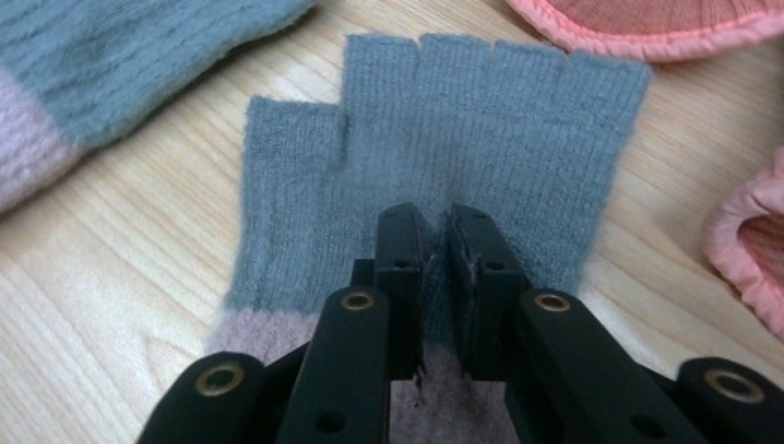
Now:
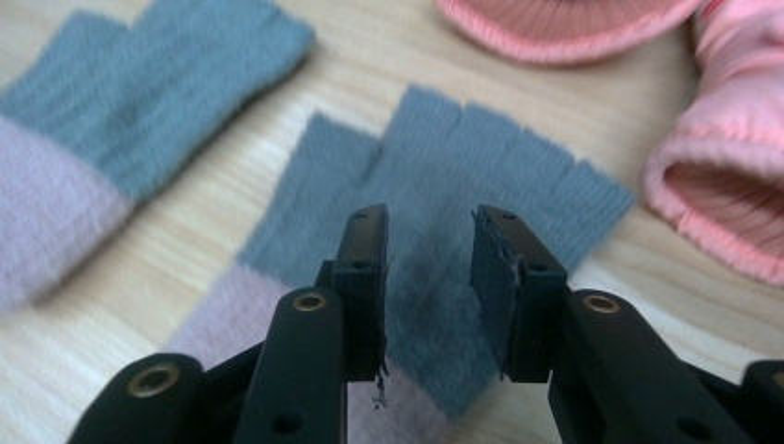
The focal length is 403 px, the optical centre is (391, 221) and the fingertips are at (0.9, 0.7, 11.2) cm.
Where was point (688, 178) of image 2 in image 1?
[775, 237]
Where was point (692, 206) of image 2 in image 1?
[767, 271]
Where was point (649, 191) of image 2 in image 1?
[714, 243]
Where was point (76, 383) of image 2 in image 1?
out of view
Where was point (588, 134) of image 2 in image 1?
[646, 156]
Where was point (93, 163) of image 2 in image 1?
[37, 97]
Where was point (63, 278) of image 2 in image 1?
out of view
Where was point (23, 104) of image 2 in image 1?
out of view
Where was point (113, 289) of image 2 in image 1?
[39, 250]
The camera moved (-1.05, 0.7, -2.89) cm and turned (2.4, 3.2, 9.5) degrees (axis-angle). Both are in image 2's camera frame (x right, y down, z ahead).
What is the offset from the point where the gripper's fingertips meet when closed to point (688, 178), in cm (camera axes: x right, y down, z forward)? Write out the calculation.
Match in image 1: (775, 237)
Lens distortion: small
Corrected for the turn = (775, 237) rotated by (-2.4, -3.2, -9.5) degrees = (733, 194)
Disparity in x = 733 - 688 = 45 px
Pixels from centre = 733 - 391 = 342 px
Depth = (focal length * move right - pixels from centre * move ahead) / disparity = (403 * (-1.05) - 342 * (-2.89)) / 45 = (-423.15 - (-988.38)) / 45 = 565.23 / 45 = 12.6 cm
Right of the camera = (x - centre x) * depth / focal length = (688 - 391) * 12.6 / 403 = 9.3 cm
Down from the camera = (y - centre y) * depth / focal length = (178 - 221) * 12.6 / 403 = -1.3 cm
Offset = (right, down, depth) - fingertips = (9.3, -1.3, 12.6) - (0.9, 0.7, 11.2) = (8.4, -2.0, 1.4) cm
Between the fingers? no
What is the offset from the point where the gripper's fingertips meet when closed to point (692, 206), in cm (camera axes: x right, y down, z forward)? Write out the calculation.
Match in image 1: (767, 271)
Lens distortion: small
Corrected for the turn = (767, 271) rotated by (-2.4, -3.2, -9.5) degrees = (732, 227)
Disparity in x = 732 - 692 = 40 px
Pixels from centre = 732 - 391 = 341 px
Depth = (focal length * move right - pixels from centre * move ahead) / disparity = (403 * (-1.05) - 341 * (-2.89)) / 40 = (-423.15 - (-985.49)) / 40 = 562.34 / 40 = 14.1 cm
Right of the camera = (x - centre x) * depth / focal length = (692 - 391) * 14.1 / 403 = 10.5 cm
Down from the camera = (y - centre y) * depth / focal length = (206 - 221) * 14.1 / 403 = -0.5 cm
Offset = (right, down, depth) - fingertips = (10.5, -0.5, 14.1) - (0.9, 0.7, 11.2) = (9.6, -1.2, 2.9) cm
Between the fingers? no
